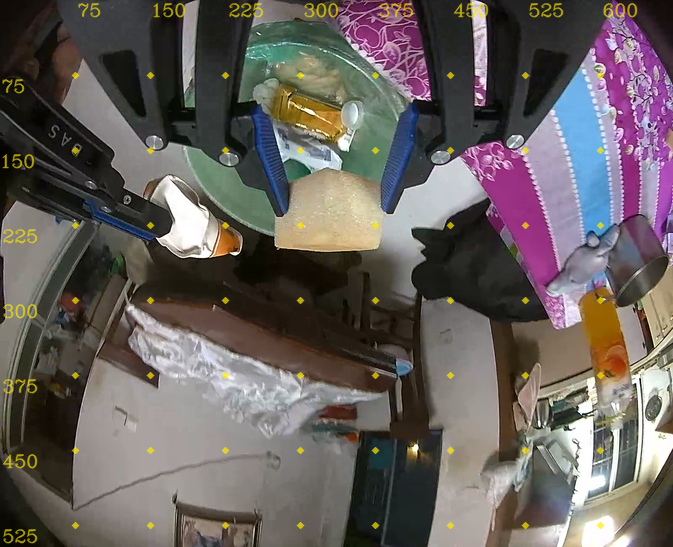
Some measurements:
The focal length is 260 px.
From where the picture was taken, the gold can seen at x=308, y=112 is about 28.4 centimeters away.
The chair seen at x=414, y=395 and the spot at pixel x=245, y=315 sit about 126.0 centimeters from each other.
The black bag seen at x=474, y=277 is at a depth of 116.6 centimeters.
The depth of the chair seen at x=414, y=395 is 137.1 centimeters.
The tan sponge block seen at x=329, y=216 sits 10.6 centimeters from the camera.
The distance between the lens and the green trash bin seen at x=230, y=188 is 30.5 centimeters.
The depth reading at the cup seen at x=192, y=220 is 14.0 centimeters.
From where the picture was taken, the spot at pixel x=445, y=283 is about 138.3 centimeters away.
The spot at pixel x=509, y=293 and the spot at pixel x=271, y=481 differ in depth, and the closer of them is the spot at pixel x=509, y=293.
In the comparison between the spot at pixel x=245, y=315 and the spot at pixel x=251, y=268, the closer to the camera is the spot at pixel x=245, y=315.
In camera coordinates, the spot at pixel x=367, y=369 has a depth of 71.5 centimeters.
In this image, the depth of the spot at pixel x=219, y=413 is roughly 134.9 centimeters.
